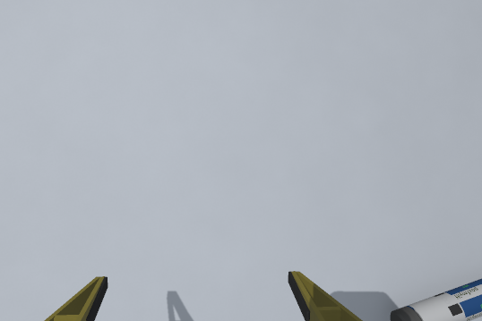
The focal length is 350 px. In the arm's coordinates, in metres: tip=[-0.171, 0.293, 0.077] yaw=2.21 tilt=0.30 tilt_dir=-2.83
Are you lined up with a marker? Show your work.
Marker: at (444, 310)
Where the gripper would land: (187, 247)
Gap right in the image: about 0.132 m
Gap up in the image: about -0.036 m
Image right, in the arm's axes = (cos(yaw), sin(yaw)) = (cos(2.21), sin(2.21)) = (-0.597, 0.803)
Image up, in the arm's axes = (-sin(yaw), cos(yaw)) = (-0.803, -0.597)
Move = gap right * image right + gap up * image up = 0.132 * (-0.597, 0.803) + (-0.036) * (-0.803, -0.597) = (-0.050, 0.127) m
Target = tip + move = (-0.171, 0.293) + (-0.050, 0.127) = (-0.221, 0.420) m
Length of the move = sqrt((-0.050)^2 + 0.127^2) = 0.136 m
Lined up (within 0.02 m)? 0.136 >= 0.02, so no
